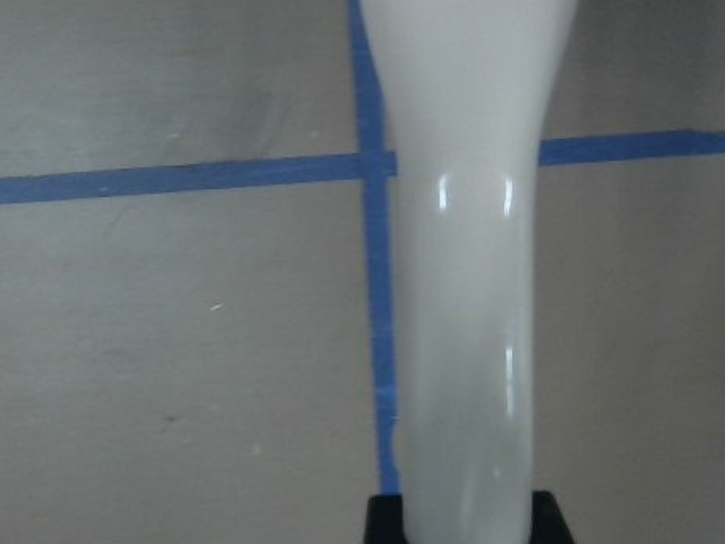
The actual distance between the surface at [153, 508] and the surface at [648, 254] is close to 24.8 cm.
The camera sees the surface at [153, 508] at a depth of 34.6 cm.
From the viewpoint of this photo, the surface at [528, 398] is 12.8 cm away.
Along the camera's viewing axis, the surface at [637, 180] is 26.6 cm out.
